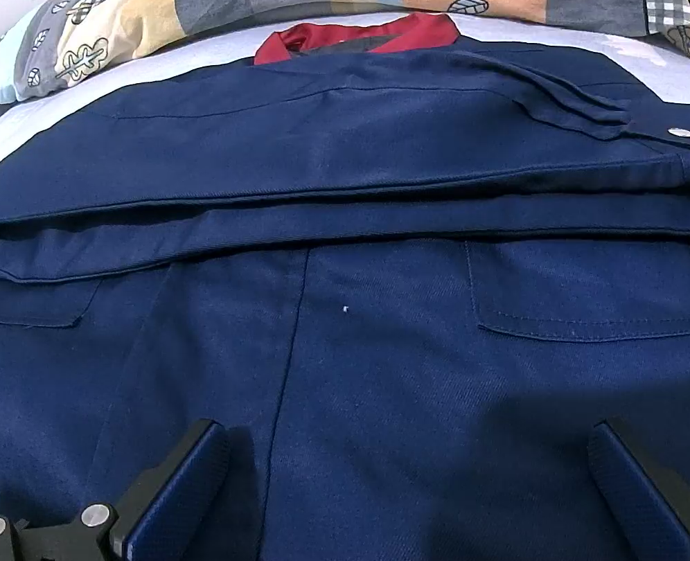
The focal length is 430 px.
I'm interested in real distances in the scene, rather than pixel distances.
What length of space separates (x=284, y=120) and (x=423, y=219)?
10.2 centimetres

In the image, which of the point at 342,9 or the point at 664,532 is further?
the point at 342,9

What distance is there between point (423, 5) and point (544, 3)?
0.138 m

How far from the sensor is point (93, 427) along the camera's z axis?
11.1cm

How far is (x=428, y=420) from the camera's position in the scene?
0.331 ft

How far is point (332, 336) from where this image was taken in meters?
0.120

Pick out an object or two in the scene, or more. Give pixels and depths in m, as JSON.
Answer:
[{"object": "small silver snap", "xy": [679, 131], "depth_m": 0.157}]

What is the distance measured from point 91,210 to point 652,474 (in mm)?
220

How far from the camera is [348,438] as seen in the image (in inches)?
4.02

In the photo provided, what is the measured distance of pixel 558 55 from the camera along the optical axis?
0.249 m

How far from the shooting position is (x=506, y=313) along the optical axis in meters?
0.117

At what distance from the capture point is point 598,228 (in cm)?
12.9

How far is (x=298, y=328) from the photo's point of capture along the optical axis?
12.4 centimetres

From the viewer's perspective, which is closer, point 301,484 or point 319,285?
point 301,484

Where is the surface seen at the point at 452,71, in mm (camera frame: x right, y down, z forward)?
(53, -111, 203)

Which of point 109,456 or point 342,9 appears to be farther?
point 342,9

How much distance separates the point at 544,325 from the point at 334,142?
0.110m

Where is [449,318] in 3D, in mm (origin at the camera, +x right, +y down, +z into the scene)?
(29, 11, 118)
